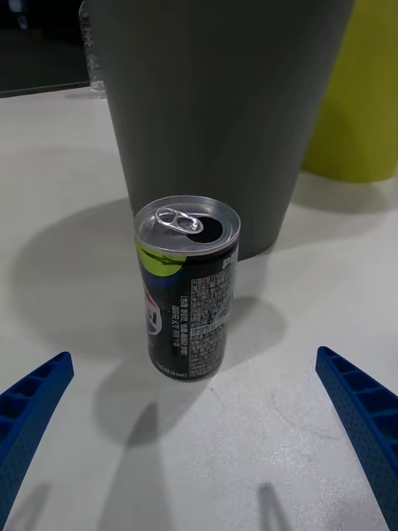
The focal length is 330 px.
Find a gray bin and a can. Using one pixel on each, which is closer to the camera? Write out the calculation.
Gray bin: pixel (240, 105), depth ≈ 20.1 cm
Can: pixel (188, 260), depth ≈ 14.5 cm
Depths: 14.5 < 20.1
Closer to the camera: can
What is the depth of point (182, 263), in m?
0.15
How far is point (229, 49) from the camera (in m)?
0.18
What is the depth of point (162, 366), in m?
0.20
